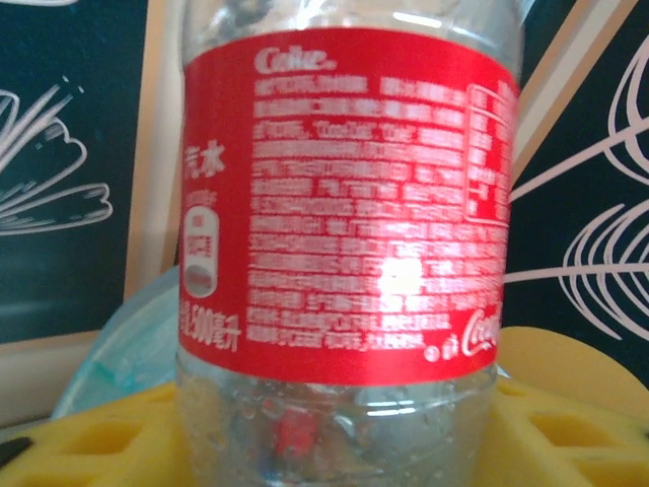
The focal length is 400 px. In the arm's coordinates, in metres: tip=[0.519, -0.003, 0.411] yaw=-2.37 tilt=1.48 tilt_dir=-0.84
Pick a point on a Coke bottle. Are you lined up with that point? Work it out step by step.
Coke bottle: at (345, 203)
Going straight down, the gripper lands at: (333, 395)
Gap right in the picture ≈ -0.015 m, ignoring height (the point only appears right of the landing spot because of the viewpoint)
Gap up in the picture ≈ -0.008 m, ignoring height (the point only appears above the landing spot because of the viewpoint)
Picture right, in the arm's axes = (cos(yaw), sin(yaw)) = (cos(-2.37), sin(-2.37)) = (-0.717, -0.697)
Picture up, in the arm's axes = (-sin(yaw), cos(yaw)) = (0.697, -0.717)
Move = gap right × picture right + gap up × picture up = -0.015 × (-0.717, -0.697) + (-0.008) × (0.697, -0.717) = (0.005, 0.016) m
Goal = tip + move = (0.519, -0.003) + (0.005, 0.016) = (0.524, 0.013) m
Length of the move = √(0.005² + 0.016²) = 0.017 m
Lined up (within 0.02 m)? 0.017 < 0.02, so yes
